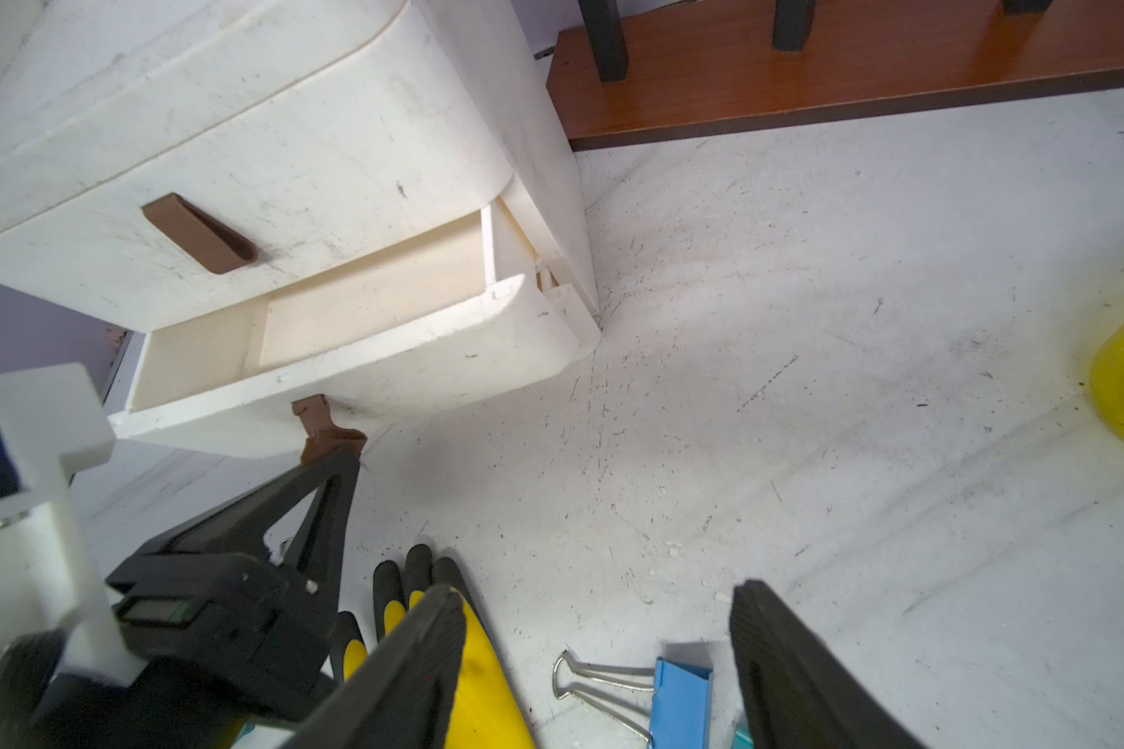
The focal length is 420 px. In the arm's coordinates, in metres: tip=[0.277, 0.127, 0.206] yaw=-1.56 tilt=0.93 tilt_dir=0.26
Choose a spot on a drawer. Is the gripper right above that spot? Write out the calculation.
Drawer: at (431, 326)
Spot straight below the gripper: (689, 583)
Gap right in the picture ≈ -0.096 m
Gap up in the picture ≈ 0.105 m
Picture right, in the arm's axes = (cos(yaw), sin(yaw)) = (cos(-1.56), sin(-1.56)) = (0.011, -1.000)
Picture up, in the arm's axes = (-sin(yaw), cos(yaw)) = (1.000, 0.011)
Move = gap right × picture right + gap up × picture up = -0.096 × (0.011, -1.000) + 0.105 × (1.000, 0.011) = (0.104, 0.097) m
Target = tip + move = (0.277, 0.127) + (0.104, 0.097) = (0.381, 0.224) m
Distance to move = √(0.104² + 0.097²) = 0.142 m
Lined up (within 0.02 m)? 0.142 ≥ 0.02, so no
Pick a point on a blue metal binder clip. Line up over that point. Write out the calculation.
Blue metal binder clip: at (680, 688)
Spot straight below the gripper: (689, 583)
Gap right in the picture ≈ -0.007 m
Gap up in the picture ≈ -0.048 m
Picture right, in the arm's axes = (cos(yaw), sin(yaw)) = (cos(-1.56), sin(-1.56)) = (0.011, -1.000)
Picture up, in the arm's axes = (-sin(yaw), cos(yaw)) = (1.000, 0.011)
Move = gap right × picture right + gap up × picture up = -0.007 × (0.011, -1.000) + (-0.048) × (1.000, 0.011) = (-0.048, 0.006) m
Target = tip + move = (0.277, 0.127) + (-0.048, 0.006) = (0.229, 0.133) m
Distance to move = √((-0.048)² + 0.006²) = 0.048 m
Lined up before the move (within 0.02 m)? 0.048 ≥ 0.02, so no
